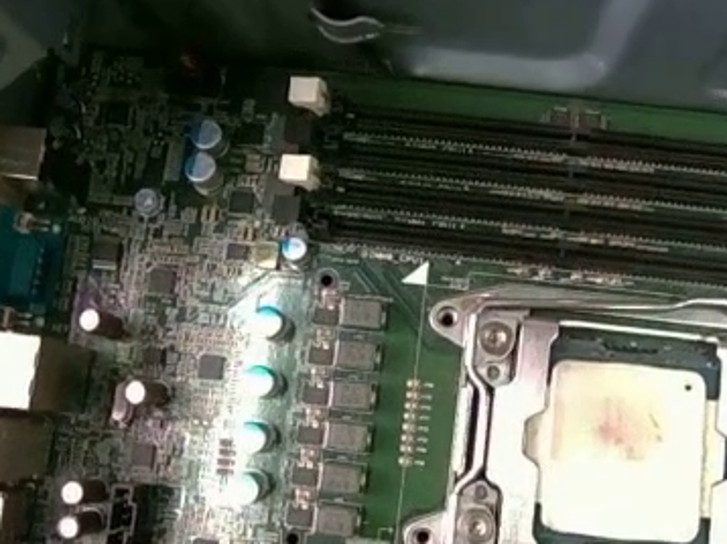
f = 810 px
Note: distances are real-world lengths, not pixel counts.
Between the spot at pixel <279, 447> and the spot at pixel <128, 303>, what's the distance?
Measured in 3D, the distance from the spot at pixel <279, 447> to the spot at pixel <128, 303> is 55 millimeters.

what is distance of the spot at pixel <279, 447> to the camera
The picture puts the spot at pixel <279, 447> at a depth of 204 millimeters.

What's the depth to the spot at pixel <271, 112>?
Along the camera's viewing axis, the spot at pixel <271, 112> is 222 millimeters out.

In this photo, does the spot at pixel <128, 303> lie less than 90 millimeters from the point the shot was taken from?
No

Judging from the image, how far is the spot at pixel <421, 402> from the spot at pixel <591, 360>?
The estimated distance from the spot at pixel <591, 360> to the spot at pixel <421, 402> is 44 millimeters.

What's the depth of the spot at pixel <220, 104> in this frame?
In this image, the depth of the spot at pixel <220, 104> is roughly 223 millimeters.

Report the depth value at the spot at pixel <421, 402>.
The z-distance from the camera to the spot at pixel <421, 402> is 202 millimeters.

